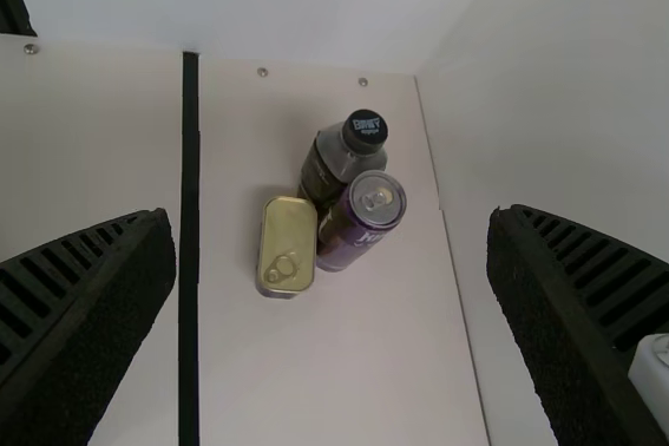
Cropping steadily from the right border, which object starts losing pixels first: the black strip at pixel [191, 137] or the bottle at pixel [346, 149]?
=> the bottle
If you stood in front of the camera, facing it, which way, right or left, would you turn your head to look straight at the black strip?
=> right
